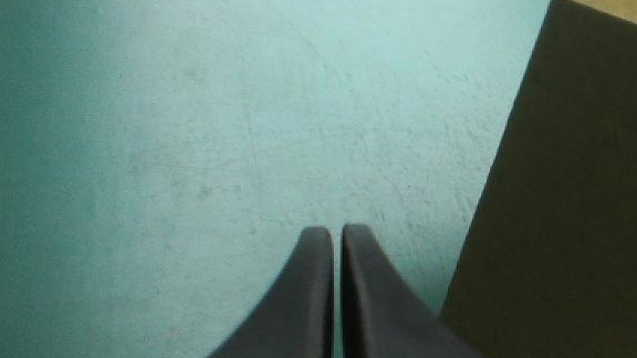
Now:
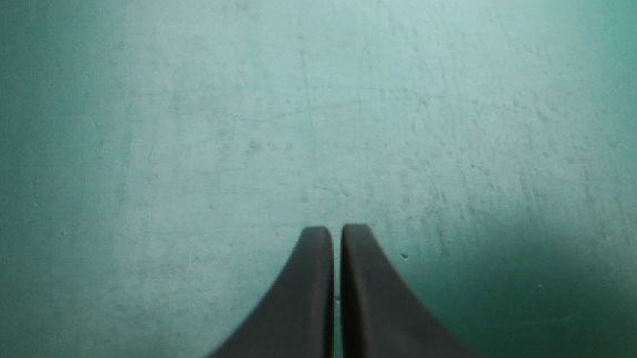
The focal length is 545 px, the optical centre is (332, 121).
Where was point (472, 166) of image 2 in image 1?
[408, 186]
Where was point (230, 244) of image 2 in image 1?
[187, 277]
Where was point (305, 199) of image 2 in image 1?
[254, 231]
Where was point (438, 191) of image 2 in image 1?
[377, 212]
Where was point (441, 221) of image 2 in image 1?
[381, 238]
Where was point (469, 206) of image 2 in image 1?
[407, 221]
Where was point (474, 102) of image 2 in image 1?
[408, 130]
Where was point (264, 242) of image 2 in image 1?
[218, 272]
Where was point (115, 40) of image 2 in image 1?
[79, 115]
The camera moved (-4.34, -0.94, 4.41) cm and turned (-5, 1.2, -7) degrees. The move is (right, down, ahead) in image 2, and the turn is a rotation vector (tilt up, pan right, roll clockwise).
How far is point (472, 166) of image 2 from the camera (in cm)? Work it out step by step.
Same point in image 1: (408, 186)
Lens distortion: small
Corrected for the turn = (408, 186) rotated by (5, -1.2, 7) degrees = (390, 146)
Disparity in x = 390 - 472 = -82 px
Pixels from centre = 390 - 332 = 58 px
Depth = (focal length * move right - pixels from centre * move ahead) / disparity = (545 * (-4.34) - 58 * 4.41) / (-82) = (-2365.3 - 255.78) / (-82) = -2621.08 / (-82) = 32.0 cm
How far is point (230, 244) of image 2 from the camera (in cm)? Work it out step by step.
Same point in image 1: (187, 277)
Lens distortion: small
Corrected for the turn = (187, 277) rotated by (5, -1.2, 7) degrees = (163, 208)
Disparity in x = 163 - 230 = -67 px
Pixels from centre = 163 - 332 = -169 px
Depth = (focal length * move right - pixels from centre * move ahead) / disparity = (545 * (-4.34) - (-169) * 4.41) / (-67) = (-2365.3 - (-745.29)) / (-67) = -1620.01 / (-67) = 24.2 cm
